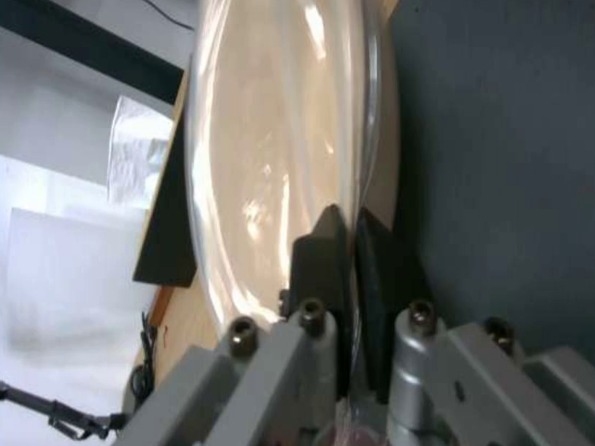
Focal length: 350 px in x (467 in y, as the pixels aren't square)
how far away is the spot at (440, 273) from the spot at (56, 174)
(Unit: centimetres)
Approx. 54.7 cm.
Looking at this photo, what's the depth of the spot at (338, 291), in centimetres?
Approx. 10.0 cm.
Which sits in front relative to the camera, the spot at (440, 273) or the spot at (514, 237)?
The spot at (514, 237).
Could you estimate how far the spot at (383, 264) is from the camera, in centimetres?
Approx. 10.9 cm.
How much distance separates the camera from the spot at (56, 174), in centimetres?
Approx. 51.7 cm.
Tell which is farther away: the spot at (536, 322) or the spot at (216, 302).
The spot at (216, 302).
